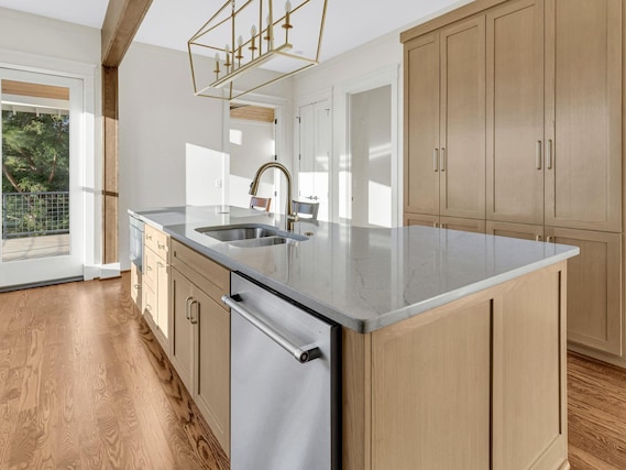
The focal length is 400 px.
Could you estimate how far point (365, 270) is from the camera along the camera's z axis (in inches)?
45.6

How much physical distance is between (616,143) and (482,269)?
178 cm

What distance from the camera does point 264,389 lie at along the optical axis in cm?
112

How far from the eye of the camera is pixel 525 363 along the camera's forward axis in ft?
4.13

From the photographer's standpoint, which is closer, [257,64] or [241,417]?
[241,417]

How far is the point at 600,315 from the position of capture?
8.04 feet

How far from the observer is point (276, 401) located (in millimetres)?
1059

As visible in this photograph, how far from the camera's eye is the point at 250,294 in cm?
119

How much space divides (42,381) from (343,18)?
403cm

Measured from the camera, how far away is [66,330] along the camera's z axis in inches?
116

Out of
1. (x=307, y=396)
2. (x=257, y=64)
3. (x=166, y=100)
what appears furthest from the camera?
(x=166, y=100)

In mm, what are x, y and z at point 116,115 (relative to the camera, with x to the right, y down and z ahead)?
(-2256, -1372, 4487)

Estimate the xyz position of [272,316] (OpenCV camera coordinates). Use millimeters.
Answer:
(-110, 218, 1063)

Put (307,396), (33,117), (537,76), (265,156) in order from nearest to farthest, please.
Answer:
(307,396) < (537,76) < (33,117) < (265,156)

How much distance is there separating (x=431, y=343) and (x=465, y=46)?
2775mm

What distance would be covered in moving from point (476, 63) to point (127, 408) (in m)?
3.13

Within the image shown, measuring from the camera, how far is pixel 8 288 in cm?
402

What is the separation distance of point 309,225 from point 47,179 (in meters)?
3.47

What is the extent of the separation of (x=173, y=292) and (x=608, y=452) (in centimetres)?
207

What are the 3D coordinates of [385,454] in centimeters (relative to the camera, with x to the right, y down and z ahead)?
(15, 46, 85)

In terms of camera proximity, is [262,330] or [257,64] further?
[257,64]

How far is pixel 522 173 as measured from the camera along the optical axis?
8.96 feet
